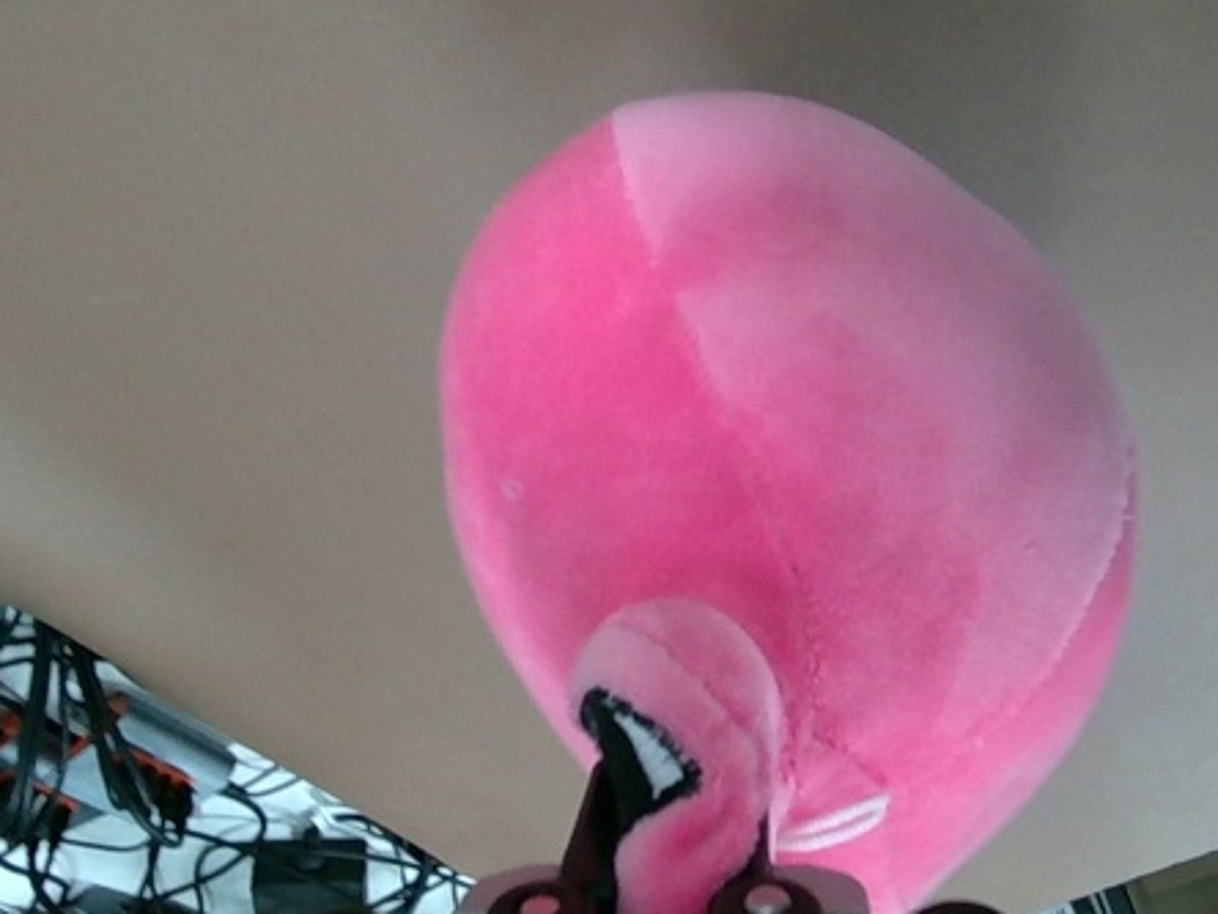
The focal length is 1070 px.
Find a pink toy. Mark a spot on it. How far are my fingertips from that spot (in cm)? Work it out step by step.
Where the fingertips would meet: pixel (680, 816), depth ≈ 16.4 cm
Pink toy: pixel (788, 451), depth ≈ 16.1 cm
Forward = object depth − fingertip depth = 16.1 − 16.4 = -0.3 cm
Right of the fingertips ≈ 1.7 cm
Down from the fingertips ≈ -5.6 cm
Total distance = √(forward² + right² + down²) = √((-0.3)² + 1.7² + (-5.6)²) = 5.9 cm
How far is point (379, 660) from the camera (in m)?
0.655
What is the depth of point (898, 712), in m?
0.159
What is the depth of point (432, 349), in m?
0.503
